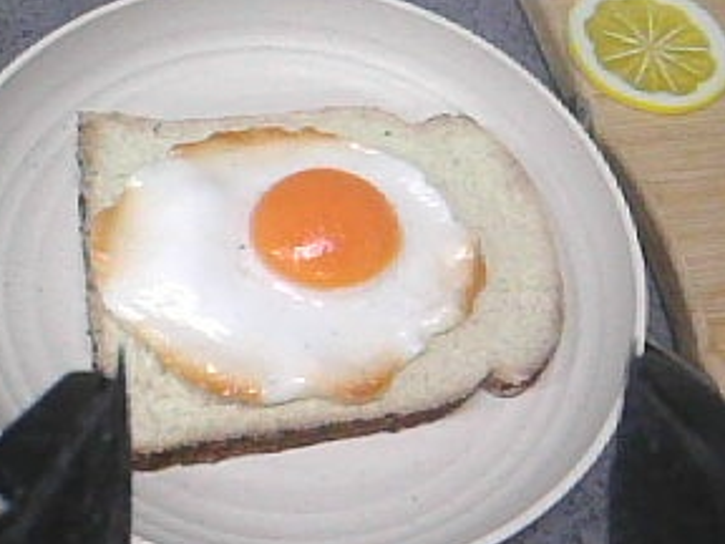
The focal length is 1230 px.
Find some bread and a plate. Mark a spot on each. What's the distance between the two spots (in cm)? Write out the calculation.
Bread: at (497, 351), depth ~ 33.9 cm
Plate: at (391, 507), depth ~ 32.0 cm
Gap across the image ~ 4.7 cm
Depth gap = 33.9 - 32.0 = 1.9 cm
Distance = sqrt(gap across the image**2 + depth gap**2) = sqrt(4.7**2 + 1.9**2) = 5.1 cm
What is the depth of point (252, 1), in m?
0.397
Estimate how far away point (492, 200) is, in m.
0.366
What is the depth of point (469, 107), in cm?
39.3
